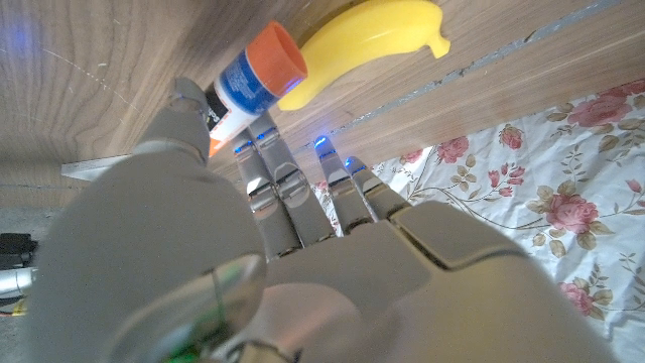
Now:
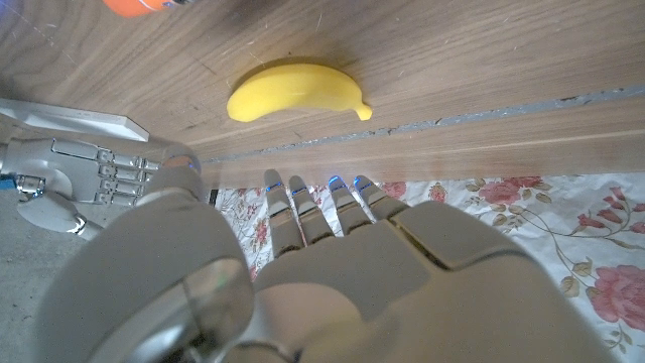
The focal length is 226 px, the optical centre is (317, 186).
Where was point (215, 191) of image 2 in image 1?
hidden
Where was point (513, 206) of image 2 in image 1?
[624, 121]
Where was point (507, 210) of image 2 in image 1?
[616, 128]
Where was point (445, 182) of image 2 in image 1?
[518, 120]
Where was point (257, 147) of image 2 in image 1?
[303, 142]
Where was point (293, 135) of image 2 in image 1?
[343, 115]
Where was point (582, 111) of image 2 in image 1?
out of view
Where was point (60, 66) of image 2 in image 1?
[114, 110]
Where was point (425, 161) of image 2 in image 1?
[496, 101]
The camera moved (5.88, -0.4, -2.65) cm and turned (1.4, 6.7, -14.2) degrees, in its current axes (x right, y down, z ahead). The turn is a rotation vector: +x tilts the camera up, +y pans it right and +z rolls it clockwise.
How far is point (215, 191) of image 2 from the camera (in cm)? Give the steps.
Same point in image 1: hidden, so can't triangulate
Estimated depth ≈ 96.4 cm
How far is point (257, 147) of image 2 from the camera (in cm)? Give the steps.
Same point in image 1: (303, 142)
Lens distortion: small
Without the rotation = (303, 142) rotated by (-1.4, -6.7, 14.2) degrees = (287, 142)
Shift in x = 287 − 257 = 30 px
Pixels from centre = 287 − 317 = -30 px
Depth = (focal length × move right − pixels from centre × move ahead) ÷ shift = (226 × 5.88 − (-30) × (-2.65)) ÷ 30 = (1328.88 − 79.5) ÷ 30 = 1249.38 ÷ 30 = 41.6 cm
